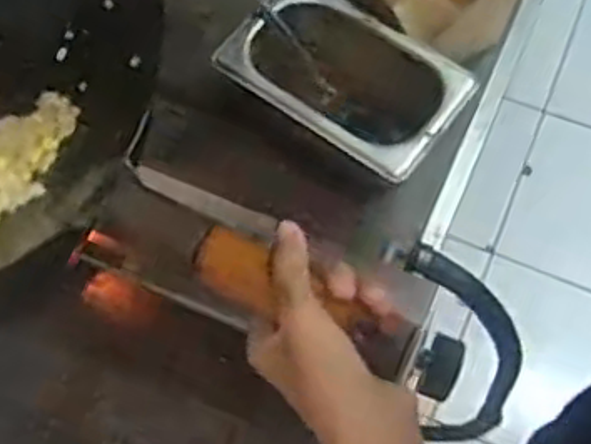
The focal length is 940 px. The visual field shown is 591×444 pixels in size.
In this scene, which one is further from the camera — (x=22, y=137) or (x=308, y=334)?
(x=22, y=137)

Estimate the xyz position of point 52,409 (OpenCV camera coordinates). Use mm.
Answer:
(-177, 136, 706)

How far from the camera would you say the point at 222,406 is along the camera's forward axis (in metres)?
0.71

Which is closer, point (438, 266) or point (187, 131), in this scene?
point (438, 266)

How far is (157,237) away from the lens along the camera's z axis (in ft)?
1.79

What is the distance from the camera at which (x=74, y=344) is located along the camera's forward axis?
0.72 meters

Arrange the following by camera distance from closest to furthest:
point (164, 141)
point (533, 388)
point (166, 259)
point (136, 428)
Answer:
point (166, 259)
point (136, 428)
point (164, 141)
point (533, 388)

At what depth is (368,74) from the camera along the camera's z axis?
0.75 meters

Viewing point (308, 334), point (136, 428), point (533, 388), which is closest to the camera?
point (308, 334)

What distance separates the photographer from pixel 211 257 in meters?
0.52

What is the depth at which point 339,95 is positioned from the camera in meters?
0.76

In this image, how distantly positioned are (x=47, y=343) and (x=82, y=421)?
0.07 metres

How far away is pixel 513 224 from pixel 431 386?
0.95 m

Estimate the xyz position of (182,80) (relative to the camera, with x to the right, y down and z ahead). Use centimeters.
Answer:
(-9.8, -12.2, 81.2)

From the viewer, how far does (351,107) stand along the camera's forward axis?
29.89 inches

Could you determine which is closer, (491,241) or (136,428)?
(136,428)

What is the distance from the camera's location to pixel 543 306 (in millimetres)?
1558

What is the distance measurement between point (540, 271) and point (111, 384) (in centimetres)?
100.9

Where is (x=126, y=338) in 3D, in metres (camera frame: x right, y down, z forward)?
(-0.127, 0.086, 0.723)

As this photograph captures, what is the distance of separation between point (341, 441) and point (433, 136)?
0.879 feet

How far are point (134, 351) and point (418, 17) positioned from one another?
15.21 inches

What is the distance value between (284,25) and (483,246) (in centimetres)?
91.9

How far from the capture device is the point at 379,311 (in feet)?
1.62
